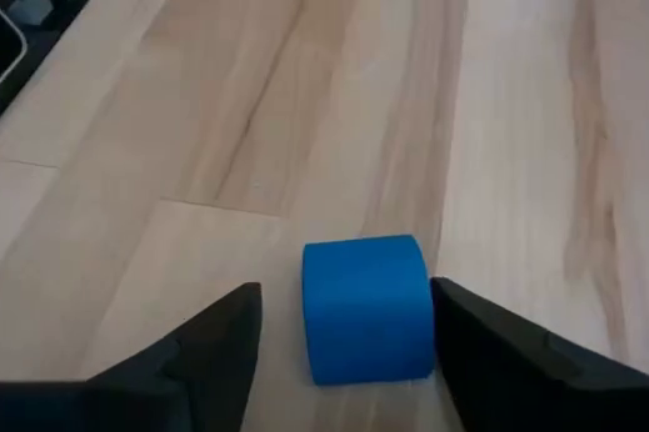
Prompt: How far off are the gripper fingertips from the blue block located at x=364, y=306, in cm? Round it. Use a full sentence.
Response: The distance separating the blue block located at x=364, y=306 from the fingertips is 2 cm.

